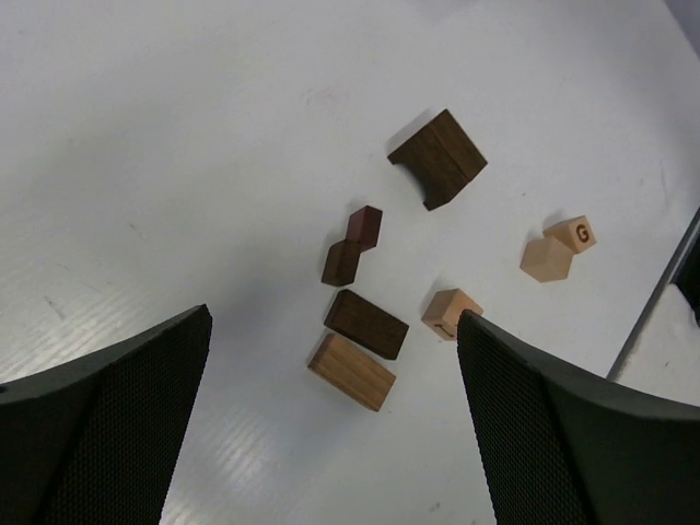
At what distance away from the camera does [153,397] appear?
108 mm

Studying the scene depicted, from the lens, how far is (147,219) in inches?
10.85

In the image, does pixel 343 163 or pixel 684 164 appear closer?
pixel 343 163

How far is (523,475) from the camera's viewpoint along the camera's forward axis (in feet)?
0.30

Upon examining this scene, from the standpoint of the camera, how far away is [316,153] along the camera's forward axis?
13.09 inches

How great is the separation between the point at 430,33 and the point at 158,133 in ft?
0.88

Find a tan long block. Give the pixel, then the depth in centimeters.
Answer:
[351,372], 30.2 centimeters

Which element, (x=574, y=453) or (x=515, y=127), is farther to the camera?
(x=515, y=127)

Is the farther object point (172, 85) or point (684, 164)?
point (684, 164)

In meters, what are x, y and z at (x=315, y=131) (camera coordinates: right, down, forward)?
(-0.026, -0.105, 0.335)

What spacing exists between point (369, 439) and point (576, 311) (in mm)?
253

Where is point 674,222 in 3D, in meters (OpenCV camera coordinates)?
(0.397, -0.052, 0.516)

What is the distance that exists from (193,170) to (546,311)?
0.34m

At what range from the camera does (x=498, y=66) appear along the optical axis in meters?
0.43

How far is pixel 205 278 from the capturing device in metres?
0.28

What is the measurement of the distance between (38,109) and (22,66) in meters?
0.03

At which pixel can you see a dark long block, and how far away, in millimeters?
[366, 324], 312 millimeters

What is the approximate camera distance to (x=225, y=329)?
0.28 m

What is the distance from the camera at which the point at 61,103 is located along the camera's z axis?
265 millimetres
